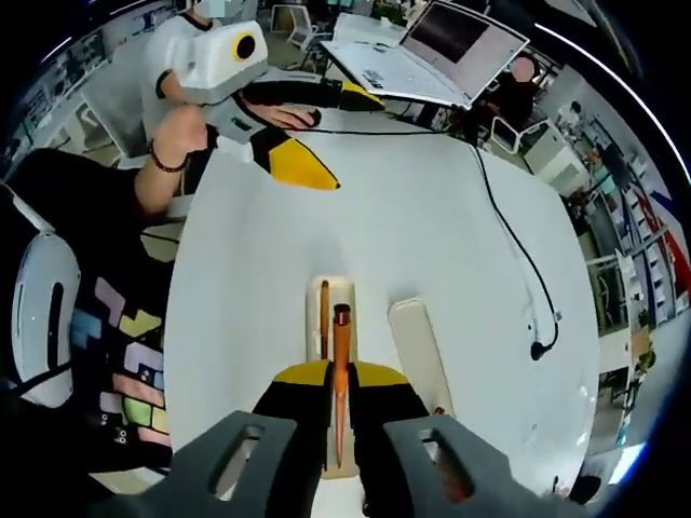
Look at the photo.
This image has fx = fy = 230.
- For this image, determine the depth of pixel 329,183.
- approximately 13.8 cm
- Which is closer to where the photo was taken from, the copper-coloured utensil at 341,373 or the open wooden cutlery case at 324,297?
- the copper-coloured utensil
- Need depth of the white desk at 431,217 from the camera.
- approximately 35.0 cm
- Pixel 319,68 — depth?
- approximately 174.2 cm
- What's the depth of pixel 246,177 in this frame?
- approximately 31.3 cm
- How far is pixel 344,286 from me, looking through this camera?
- approximately 27.5 cm
- What distance is pixel 338,139 from the camera at?
- approximately 38.4 cm
